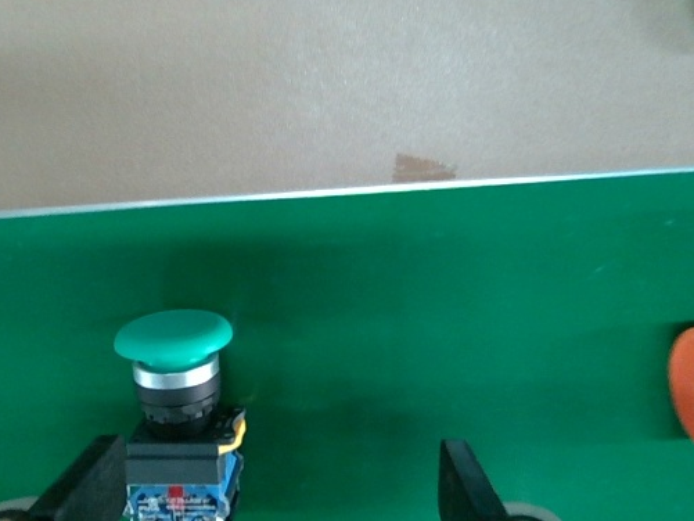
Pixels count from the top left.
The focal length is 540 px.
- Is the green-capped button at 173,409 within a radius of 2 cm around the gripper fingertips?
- no
